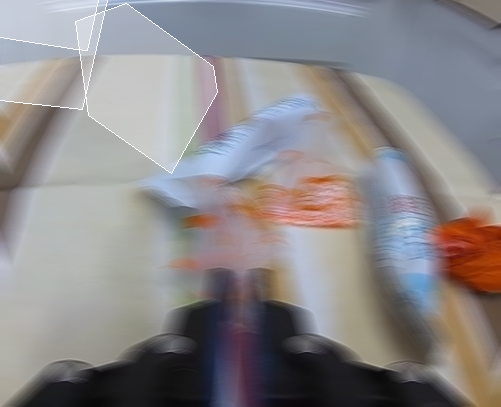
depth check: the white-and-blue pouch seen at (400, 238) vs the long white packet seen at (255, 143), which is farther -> long white packet
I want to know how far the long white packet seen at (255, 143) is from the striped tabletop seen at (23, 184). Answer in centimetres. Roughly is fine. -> 15
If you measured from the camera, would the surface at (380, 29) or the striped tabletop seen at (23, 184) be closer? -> striped tabletop seen at (23, 184)
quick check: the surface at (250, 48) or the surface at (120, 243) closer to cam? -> surface at (120, 243)
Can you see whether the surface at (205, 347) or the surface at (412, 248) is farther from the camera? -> surface at (412, 248)
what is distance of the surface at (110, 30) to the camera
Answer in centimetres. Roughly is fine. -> 49
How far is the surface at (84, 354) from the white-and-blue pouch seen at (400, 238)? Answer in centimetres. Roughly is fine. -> 16
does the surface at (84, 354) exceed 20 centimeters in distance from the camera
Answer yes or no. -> no
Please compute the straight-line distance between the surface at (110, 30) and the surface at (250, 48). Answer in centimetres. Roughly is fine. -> 26
